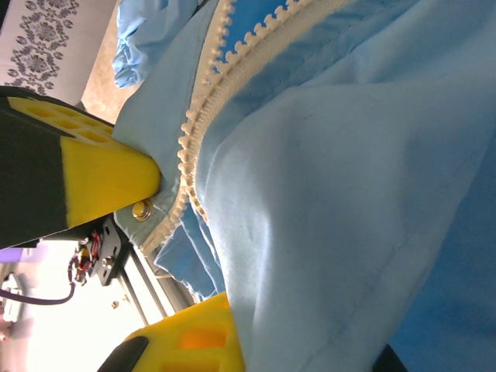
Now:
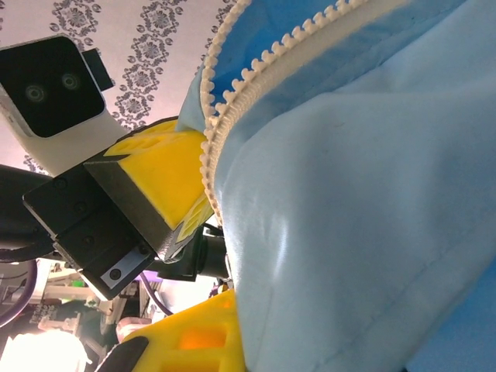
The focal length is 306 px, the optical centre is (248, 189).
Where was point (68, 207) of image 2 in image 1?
out of view
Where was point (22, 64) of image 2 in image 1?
out of view
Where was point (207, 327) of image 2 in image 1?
moved
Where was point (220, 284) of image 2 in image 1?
[81, 248]
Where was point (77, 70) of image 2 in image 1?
out of view
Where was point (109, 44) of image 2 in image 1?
out of view
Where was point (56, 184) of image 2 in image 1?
out of view
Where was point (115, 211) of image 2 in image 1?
out of view
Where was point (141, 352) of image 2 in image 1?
on the gripper
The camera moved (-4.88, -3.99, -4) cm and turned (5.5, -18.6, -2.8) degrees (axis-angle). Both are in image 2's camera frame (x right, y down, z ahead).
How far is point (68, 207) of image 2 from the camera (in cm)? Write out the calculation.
Same point in image 1: out of view, so can't triangulate
Depth ≈ 14.4 cm
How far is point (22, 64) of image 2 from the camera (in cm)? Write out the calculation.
Same point in image 1: out of view, so can't triangulate
Depth ≈ 14.2 cm
